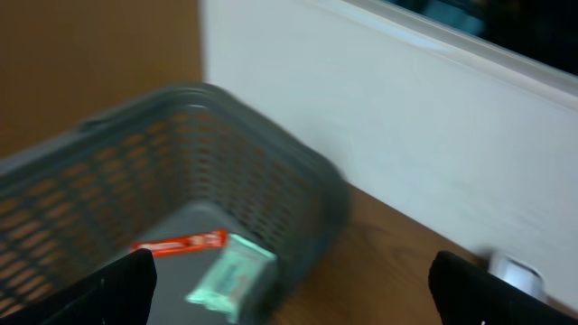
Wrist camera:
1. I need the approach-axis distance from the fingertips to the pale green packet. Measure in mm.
248
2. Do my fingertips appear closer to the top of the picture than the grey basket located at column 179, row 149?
no
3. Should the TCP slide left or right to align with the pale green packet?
left
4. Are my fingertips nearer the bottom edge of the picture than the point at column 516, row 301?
no
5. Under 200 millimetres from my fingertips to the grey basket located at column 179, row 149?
no
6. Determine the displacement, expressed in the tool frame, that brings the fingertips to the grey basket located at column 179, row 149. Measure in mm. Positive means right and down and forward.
(-177, +114, +356)
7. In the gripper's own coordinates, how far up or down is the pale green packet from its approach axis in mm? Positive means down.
+300
